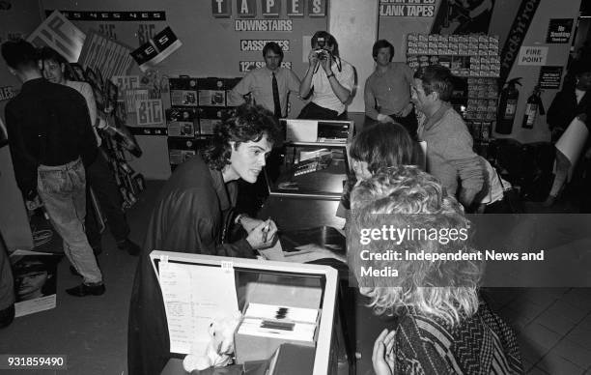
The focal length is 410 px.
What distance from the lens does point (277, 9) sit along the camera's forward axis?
5.01m

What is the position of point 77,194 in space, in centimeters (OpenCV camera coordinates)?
(-169, 6, 320)

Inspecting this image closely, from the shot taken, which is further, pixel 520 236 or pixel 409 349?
pixel 520 236

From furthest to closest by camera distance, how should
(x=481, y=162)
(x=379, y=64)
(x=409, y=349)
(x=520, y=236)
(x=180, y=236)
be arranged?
(x=379, y=64) > (x=520, y=236) > (x=481, y=162) > (x=180, y=236) > (x=409, y=349)

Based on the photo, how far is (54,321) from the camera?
303 centimetres

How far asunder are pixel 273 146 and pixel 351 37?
11.5 feet

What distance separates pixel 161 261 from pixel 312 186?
1.89 metres

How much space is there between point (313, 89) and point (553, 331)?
3.32m

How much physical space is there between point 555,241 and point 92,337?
4126 millimetres

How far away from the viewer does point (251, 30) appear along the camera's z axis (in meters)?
5.16

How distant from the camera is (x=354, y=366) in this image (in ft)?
4.63

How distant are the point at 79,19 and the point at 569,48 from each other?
6.23 metres

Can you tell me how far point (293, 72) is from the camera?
5199 millimetres

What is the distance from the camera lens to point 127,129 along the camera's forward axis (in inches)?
211

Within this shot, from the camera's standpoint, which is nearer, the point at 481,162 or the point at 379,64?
the point at 481,162

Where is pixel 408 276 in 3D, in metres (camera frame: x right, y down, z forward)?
(0.30, 0.24, 1.09)

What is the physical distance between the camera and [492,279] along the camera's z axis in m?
3.18

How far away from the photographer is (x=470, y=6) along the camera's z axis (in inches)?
198

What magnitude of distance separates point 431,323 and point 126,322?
260 cm

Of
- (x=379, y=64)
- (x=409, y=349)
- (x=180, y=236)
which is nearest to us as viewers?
(x=409, y=349)

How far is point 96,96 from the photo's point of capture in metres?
4.80

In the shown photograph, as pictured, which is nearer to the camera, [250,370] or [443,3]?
[250,370]

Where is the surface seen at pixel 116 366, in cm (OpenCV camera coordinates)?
(-113, 113, 260)
